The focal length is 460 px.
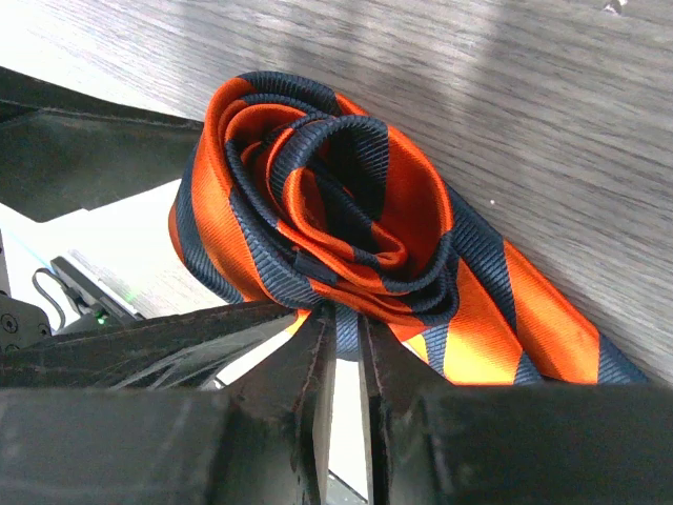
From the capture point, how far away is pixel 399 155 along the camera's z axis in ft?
0.371

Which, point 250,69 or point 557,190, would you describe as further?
point 250,69

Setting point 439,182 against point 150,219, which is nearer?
point 439,182

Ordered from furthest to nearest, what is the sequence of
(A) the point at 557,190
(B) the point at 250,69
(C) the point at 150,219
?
1. (C) the point at 150,219
2. (B) the point at 250,69
3. (A) the point at 557,190

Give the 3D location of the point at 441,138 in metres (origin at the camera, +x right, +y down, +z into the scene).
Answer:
(0.028, -0.031, 0.122)

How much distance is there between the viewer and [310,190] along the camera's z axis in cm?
12.3

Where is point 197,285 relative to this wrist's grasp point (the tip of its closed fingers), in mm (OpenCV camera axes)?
(-88, 0, 132)

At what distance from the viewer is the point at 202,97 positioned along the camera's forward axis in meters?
0.178

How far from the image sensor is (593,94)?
0.305 ft

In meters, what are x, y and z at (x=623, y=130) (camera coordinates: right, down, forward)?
(0.060, -0.026, 0.093)

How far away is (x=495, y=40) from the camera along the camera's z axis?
100mm

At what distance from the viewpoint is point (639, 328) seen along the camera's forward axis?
113mm

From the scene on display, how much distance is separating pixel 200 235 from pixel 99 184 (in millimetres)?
53

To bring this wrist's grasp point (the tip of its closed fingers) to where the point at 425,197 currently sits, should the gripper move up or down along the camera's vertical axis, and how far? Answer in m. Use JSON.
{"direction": "up", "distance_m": 0.034}

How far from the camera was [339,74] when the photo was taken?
0.131 meters

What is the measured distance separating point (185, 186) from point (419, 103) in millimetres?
70

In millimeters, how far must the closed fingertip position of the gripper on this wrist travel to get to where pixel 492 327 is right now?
46

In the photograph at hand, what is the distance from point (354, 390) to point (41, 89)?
0.177 metres

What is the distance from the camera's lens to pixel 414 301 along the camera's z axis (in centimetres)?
12.2

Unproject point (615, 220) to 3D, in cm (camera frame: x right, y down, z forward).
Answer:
(6.5, -0.8, 10.3)

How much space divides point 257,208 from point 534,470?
91 millimetres

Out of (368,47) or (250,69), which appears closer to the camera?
(368,47)

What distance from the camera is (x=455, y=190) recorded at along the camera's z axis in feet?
0.418

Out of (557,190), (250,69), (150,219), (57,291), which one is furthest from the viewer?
(57,291)

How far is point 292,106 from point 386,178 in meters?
0.032

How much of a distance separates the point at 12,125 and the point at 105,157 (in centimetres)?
2.6

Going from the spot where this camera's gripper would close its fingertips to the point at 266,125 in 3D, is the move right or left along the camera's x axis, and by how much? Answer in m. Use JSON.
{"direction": "left", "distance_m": 0.022}
